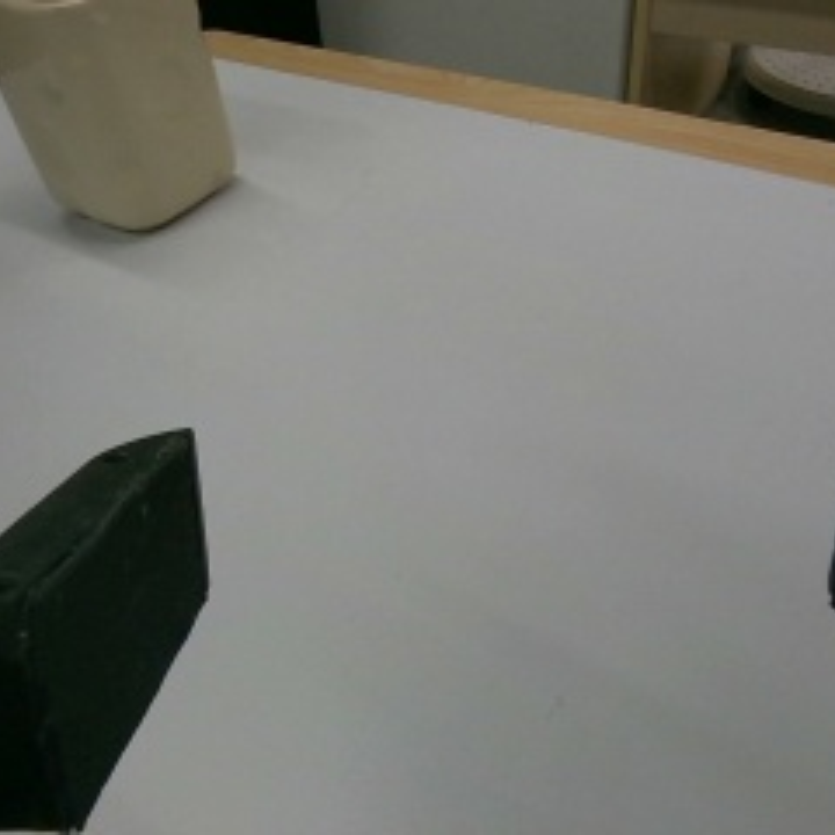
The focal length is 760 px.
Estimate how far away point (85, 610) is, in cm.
6.9
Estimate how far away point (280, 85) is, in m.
0.516
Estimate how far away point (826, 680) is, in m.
0.190
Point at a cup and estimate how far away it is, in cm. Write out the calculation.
Position in the image: (106, 106)
Opposite edges: (17, 127), (212, 73)
Span in the image = √((212 − 17)² + (127 − 73)²) = 202 px
Physical span ≈ 9.4 cm
Distance from the camera = focal length × physical span / span in the image = 760 × 9.4 / 202 = 35.4 cm
